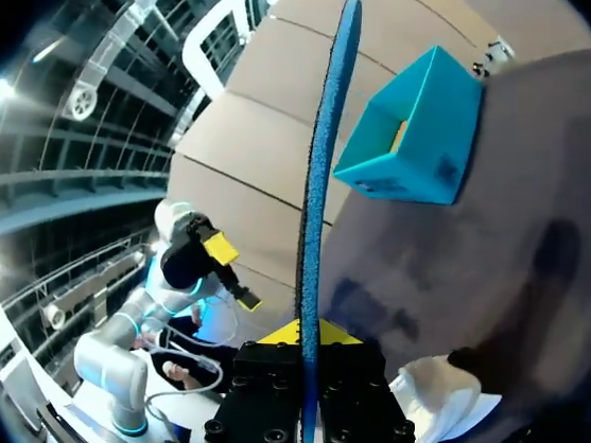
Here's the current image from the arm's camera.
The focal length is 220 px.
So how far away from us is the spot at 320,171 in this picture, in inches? It's 2.9 in away.
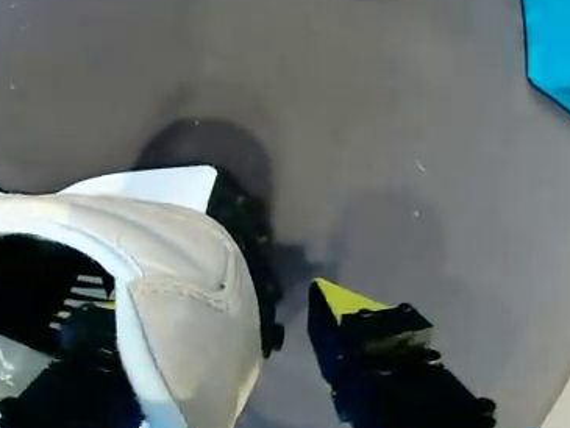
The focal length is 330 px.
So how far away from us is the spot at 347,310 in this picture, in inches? It's 3.6 in away.
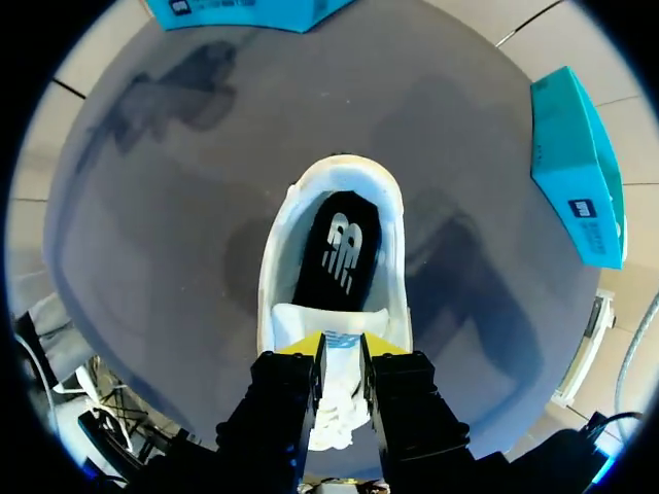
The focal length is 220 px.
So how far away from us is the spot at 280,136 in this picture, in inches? It's 7.5 in away.
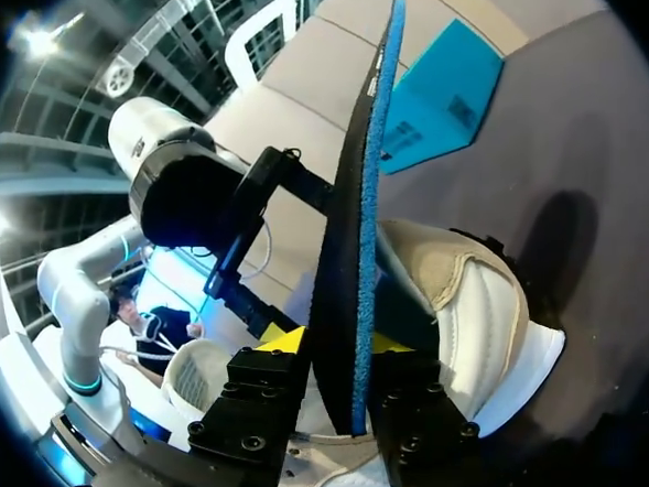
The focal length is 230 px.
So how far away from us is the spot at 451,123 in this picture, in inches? It's 10.8 in away.
